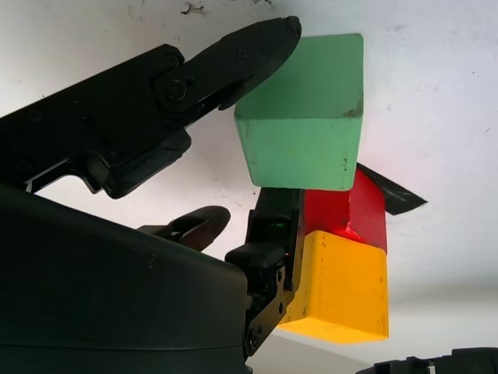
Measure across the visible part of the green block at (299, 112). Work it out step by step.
Actual span: about 4.3 cm
Edge pixels: (235, 112), (362, 112)
Apparent span = 362 - 235 = 127 px
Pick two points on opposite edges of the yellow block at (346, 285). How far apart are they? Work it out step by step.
Actual span: about 5.8 cm
Edge pixels: (330, 341), (359, 244)
Apparent span = sqrt((359 - 330)^2 + (341 - 244)^2) = 101 px
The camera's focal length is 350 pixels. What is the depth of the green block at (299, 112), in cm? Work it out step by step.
Distance from the camera = focal length * actual span / apparent span = 350 * 4.3 / 127 = 11.9 cm
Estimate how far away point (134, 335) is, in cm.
6.5
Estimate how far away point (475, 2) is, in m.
0.123
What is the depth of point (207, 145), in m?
0.230
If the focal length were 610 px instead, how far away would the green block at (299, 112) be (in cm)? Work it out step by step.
Distance from the camera = focal length * actual span / apparent span = 610 * 4.3 / 127 = 20.7 cm
